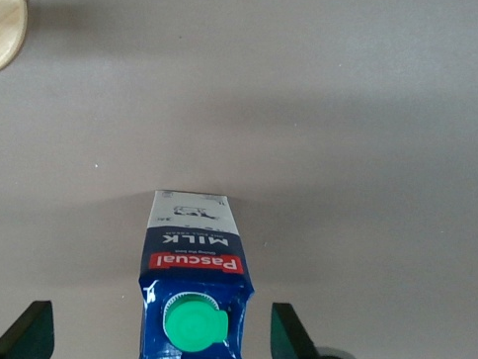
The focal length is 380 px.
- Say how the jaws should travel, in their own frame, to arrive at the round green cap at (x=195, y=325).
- You'd move 1.5 centimeters to the right, 2.3 centimeters down and 4.8 centimeters forward.
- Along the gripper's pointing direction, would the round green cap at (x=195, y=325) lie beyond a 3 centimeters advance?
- Yes
